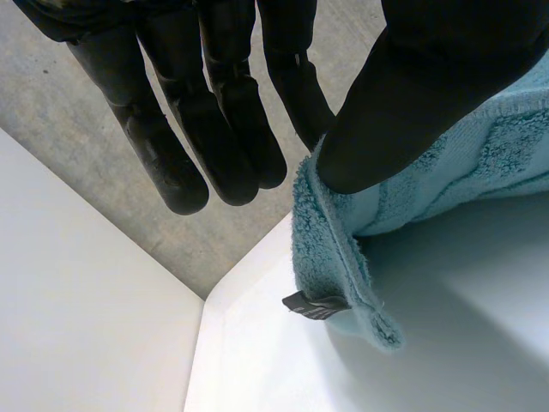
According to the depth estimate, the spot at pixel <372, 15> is 59 cm from the camera.
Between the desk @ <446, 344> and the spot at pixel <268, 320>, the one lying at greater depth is the spot at pixel <268, 320>.
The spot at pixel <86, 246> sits 51 cm from the camera.
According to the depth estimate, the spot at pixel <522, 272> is 19 cm from the camera.
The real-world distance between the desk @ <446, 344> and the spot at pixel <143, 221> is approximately 56 cm.
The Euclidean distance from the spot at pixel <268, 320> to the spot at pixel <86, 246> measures 31 cm.
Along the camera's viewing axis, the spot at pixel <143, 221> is 63 cm out.
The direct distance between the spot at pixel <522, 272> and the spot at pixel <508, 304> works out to 2 cm.
